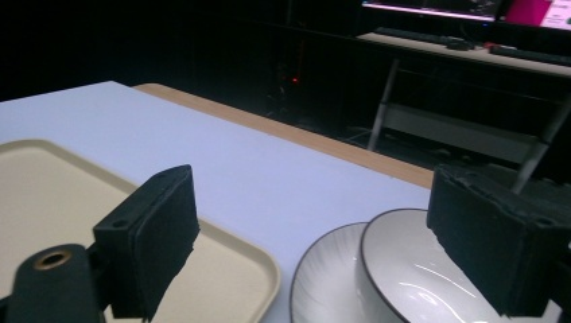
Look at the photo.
Measured from the camera, the closer of pixel (131, 90) and pixel (516, 260) is pixel (516, 260).
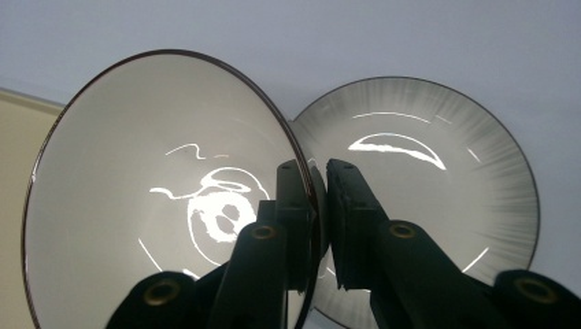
Measured from the camera, the closer of pixel (421, 18) and pixel (118, 44) is pixel (421, 18).
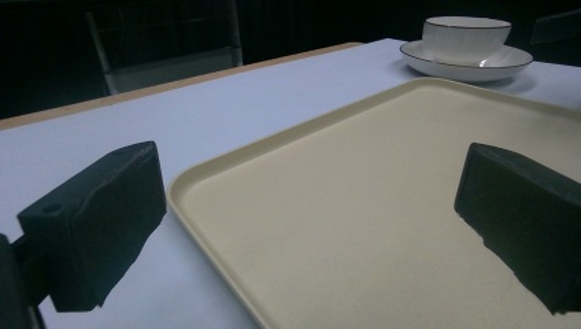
Measured from the camera, the closer of pixel (499, 211) and pixel (22, 87) is pixel (499, 211).
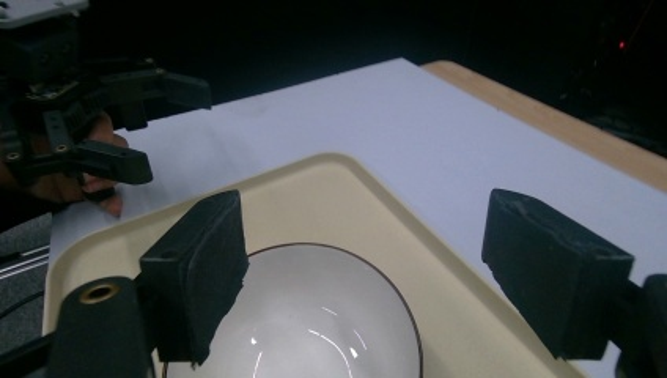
Measured from the camera, the closer of pixel (112, 65) and pixel (136, 140) is pixel (112, 65).
